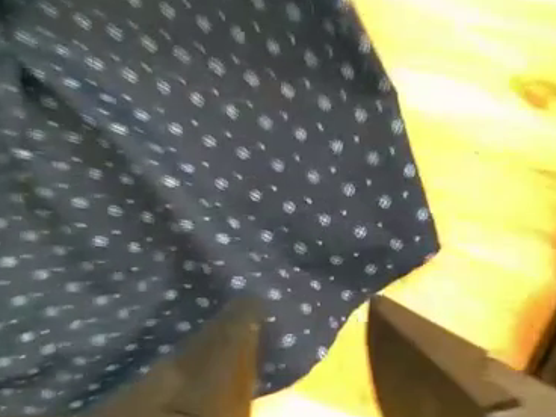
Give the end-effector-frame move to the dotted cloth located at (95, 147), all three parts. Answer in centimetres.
left by 8.2 cm, up by 1.8 cm, forward by 10.6 cm

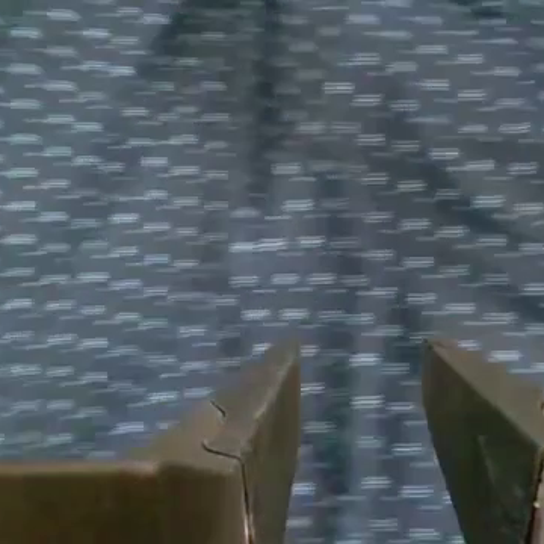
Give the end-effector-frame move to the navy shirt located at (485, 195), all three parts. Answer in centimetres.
right by 5.8 cm, up by 1.5 cm, forward by 10.7 cm

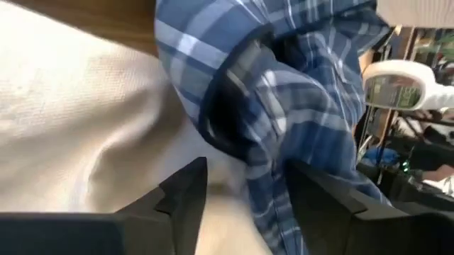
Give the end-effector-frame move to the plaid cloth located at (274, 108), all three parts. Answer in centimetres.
right by 0.9 cm, up by 3.1 cm, back by 0.6 cm

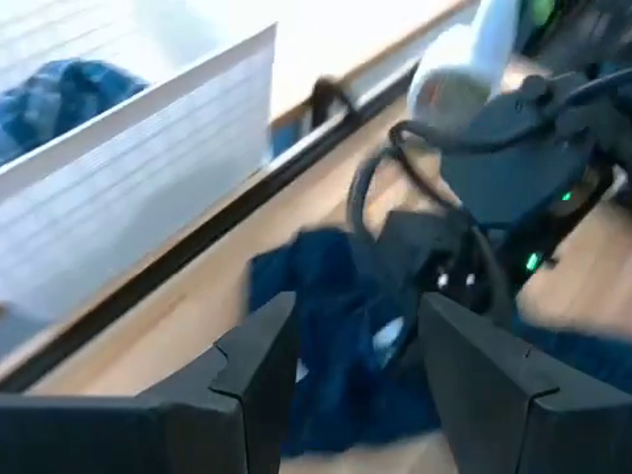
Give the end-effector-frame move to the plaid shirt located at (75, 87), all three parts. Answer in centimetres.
left by 26.0 cm, up by 5.5 cm, forward by 34.9 cm

